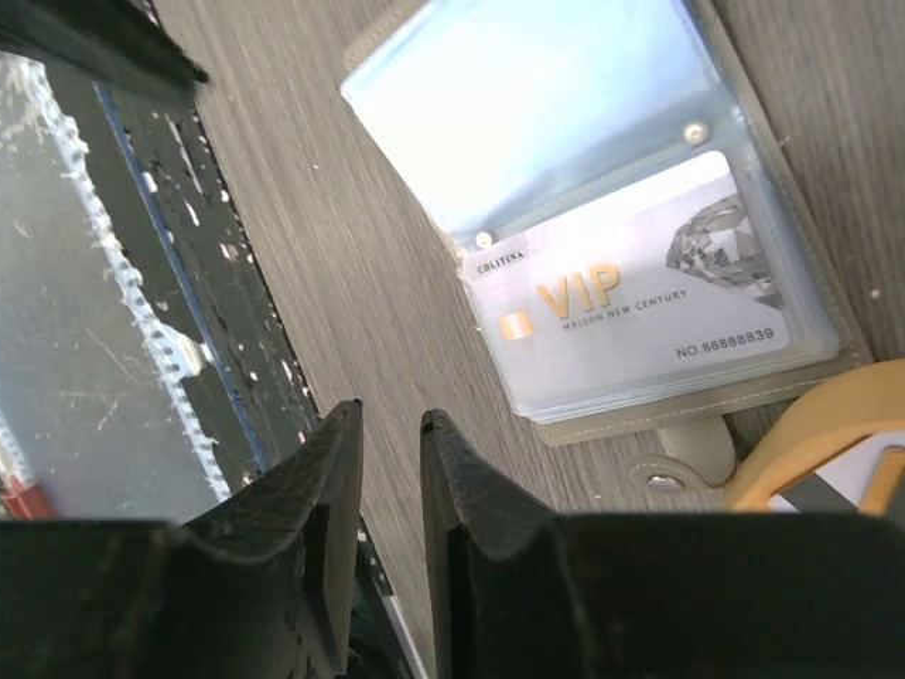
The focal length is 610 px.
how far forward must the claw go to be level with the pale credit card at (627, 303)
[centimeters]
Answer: 4.2 centimeters ahead.
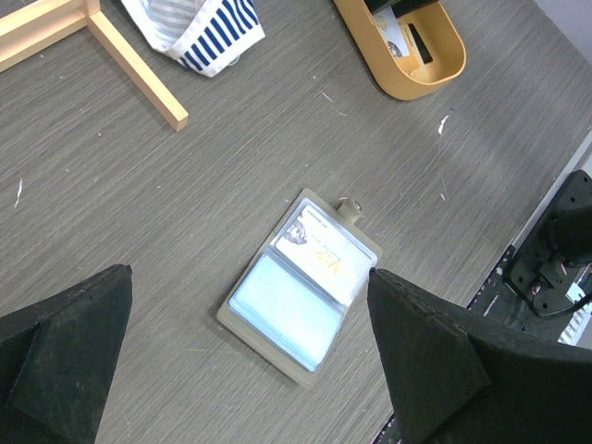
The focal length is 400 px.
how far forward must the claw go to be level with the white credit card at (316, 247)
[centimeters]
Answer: 14.3 centimeters ahead.
